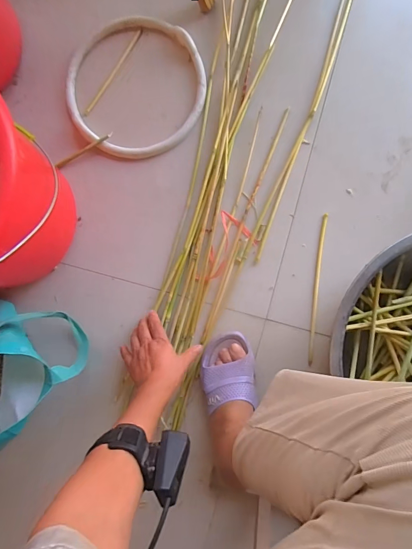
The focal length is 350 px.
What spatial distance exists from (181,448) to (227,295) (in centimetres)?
29.9

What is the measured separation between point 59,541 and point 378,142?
712mm

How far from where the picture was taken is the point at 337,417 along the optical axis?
0.891ft

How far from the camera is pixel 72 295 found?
664mm

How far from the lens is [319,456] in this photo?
256 mm

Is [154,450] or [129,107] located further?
[129,107]

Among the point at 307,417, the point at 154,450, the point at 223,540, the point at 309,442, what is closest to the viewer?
the point at 309,442

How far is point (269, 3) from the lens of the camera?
64.9cm

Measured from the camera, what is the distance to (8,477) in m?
1.130

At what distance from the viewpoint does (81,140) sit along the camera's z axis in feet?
2.171

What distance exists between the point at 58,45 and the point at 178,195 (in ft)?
1.251

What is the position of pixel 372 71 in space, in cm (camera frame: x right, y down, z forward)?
(30.0, -36.9, 63.5)

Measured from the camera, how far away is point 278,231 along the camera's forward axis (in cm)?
63.6

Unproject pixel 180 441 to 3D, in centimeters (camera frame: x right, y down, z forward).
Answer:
(-2.8, 18.8, 39.4)

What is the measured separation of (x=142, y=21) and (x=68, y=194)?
358 mm

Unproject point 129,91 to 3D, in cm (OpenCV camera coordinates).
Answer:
(-14.5, -35.1, 67.0)

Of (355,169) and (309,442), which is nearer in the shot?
(309,442)

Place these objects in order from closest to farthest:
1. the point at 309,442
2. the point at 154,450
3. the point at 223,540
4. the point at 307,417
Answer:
1. the point at 309,442
2. the point at 307,417
3. the point at 154,450
4. the point at 223,540

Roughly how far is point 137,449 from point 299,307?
0.374m

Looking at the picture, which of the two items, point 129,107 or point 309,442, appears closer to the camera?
point 309,442

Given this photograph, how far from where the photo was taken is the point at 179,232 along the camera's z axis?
0.645 m

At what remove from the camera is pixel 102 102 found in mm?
672

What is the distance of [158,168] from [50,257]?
256mm
